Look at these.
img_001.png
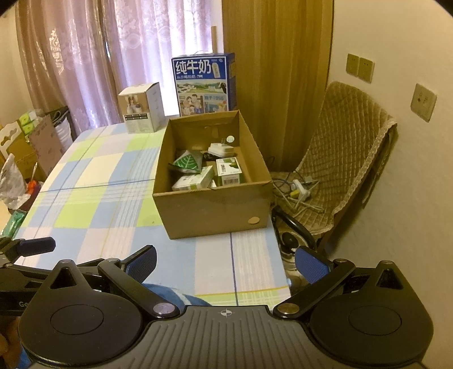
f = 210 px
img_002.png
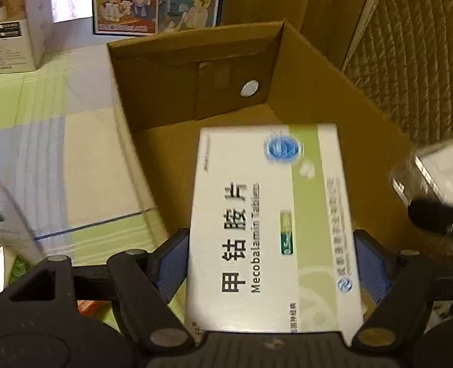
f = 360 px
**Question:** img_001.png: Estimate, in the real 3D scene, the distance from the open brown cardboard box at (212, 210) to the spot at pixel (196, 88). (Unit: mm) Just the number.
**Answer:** 555

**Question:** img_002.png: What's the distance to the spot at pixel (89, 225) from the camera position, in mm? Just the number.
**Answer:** 344

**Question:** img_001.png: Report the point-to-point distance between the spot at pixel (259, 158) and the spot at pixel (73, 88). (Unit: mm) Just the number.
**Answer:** 1834

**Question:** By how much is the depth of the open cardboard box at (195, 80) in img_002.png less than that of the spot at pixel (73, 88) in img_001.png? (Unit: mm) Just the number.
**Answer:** 904

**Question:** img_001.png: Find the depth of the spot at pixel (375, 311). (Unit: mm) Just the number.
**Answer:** 47

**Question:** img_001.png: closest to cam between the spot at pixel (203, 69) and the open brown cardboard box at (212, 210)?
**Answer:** open brown cardboard box at (212, 210)

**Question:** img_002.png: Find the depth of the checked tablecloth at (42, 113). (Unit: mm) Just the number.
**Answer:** 429

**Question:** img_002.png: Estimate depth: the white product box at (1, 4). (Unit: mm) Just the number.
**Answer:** 381

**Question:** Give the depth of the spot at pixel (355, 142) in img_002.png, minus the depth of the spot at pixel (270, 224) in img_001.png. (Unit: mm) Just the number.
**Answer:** -115

